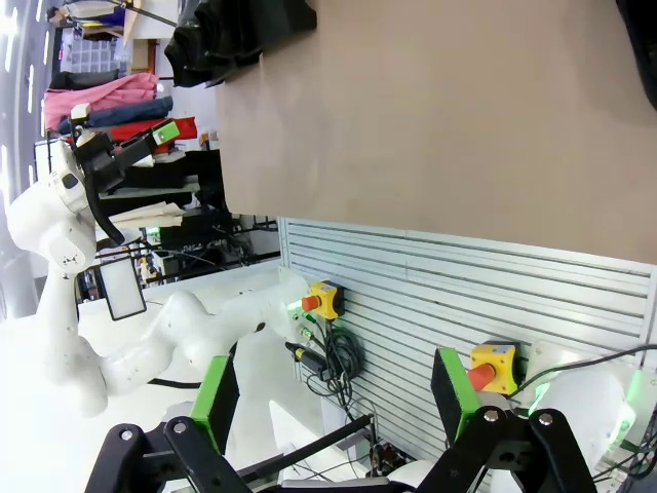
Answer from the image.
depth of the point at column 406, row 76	0.490 meters
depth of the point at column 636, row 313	0.386 meters
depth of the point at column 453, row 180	0.470 meters
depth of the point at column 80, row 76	1.720 meters
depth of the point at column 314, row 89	0.662 meters
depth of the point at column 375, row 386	0.916 meters
